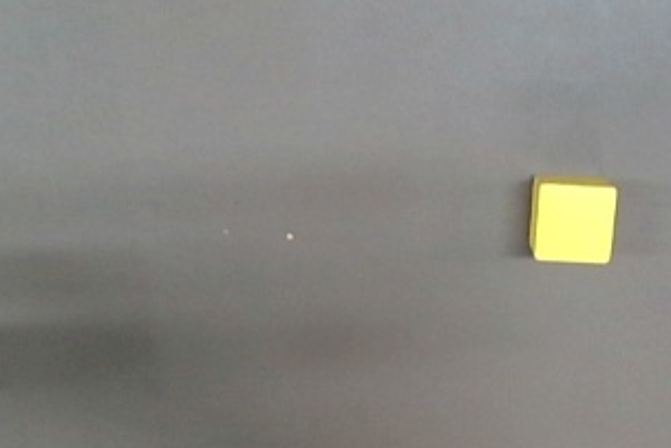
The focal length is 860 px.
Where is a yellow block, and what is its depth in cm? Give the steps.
Location: (572, 208)
Edge pixels: (530, 217), (614, 222)
Size in the image = sqrt((614 - 530)^2 + (222 - 217)^2) = 84 px
True size: about 5.3 cm
Distance = focal length * true size / size in the image = 860 * 5.3 / 84 = 54.3 cm
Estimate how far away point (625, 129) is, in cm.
57.5
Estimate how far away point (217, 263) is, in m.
0.606
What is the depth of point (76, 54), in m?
0.568
